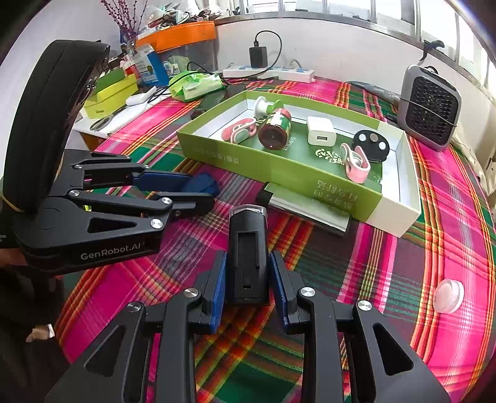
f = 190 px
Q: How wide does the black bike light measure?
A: About 24 millimetres, judging by the image.
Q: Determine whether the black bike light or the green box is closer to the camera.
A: the black bike light
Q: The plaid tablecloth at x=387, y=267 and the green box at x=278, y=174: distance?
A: I get 116 millimetres.
